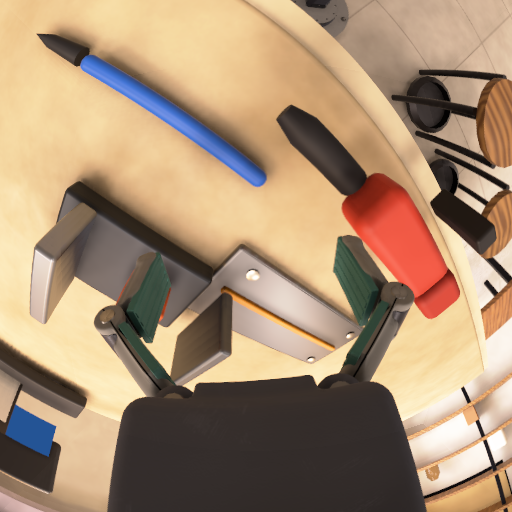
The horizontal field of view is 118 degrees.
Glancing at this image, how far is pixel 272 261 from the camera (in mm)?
304

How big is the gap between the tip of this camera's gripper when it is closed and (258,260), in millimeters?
152

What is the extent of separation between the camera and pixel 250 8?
141mm

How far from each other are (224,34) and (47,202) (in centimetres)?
28.0

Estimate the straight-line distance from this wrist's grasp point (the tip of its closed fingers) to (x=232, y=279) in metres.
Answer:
0.170

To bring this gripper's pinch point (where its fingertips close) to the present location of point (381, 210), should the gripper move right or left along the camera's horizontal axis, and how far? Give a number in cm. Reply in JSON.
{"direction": "right", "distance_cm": 8.8}

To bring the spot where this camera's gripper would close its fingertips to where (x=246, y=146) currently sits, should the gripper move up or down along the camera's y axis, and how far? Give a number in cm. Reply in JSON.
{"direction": "up", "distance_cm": 10.8}

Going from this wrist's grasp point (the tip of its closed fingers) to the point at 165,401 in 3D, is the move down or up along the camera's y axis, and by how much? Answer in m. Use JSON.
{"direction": "down", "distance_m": 0.033}

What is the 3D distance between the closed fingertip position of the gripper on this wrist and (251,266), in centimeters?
15.6

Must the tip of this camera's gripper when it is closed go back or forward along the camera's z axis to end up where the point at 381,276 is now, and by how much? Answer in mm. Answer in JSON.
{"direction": "back", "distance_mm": 36}

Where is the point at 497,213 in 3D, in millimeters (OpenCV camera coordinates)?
(1042, -183, 696)

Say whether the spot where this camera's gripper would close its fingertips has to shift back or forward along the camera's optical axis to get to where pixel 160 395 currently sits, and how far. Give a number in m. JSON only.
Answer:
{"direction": "back", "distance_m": 0.074}

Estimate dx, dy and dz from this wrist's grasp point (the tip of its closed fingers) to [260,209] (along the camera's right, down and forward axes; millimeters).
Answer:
(8, -53, 126)

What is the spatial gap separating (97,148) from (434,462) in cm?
372.8

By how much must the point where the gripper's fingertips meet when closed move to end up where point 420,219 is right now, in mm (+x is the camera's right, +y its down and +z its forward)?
(125, -30, 18)

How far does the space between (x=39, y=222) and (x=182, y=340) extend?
26.1 centimetres

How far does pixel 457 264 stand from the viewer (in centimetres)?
34.5

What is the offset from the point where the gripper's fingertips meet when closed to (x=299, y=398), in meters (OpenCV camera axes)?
(0.014, 0.030, -0.086)

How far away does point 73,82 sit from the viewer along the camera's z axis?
0.521ft

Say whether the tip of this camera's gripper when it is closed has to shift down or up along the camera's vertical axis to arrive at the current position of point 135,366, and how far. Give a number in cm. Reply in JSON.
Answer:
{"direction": "down", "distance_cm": 3.8}
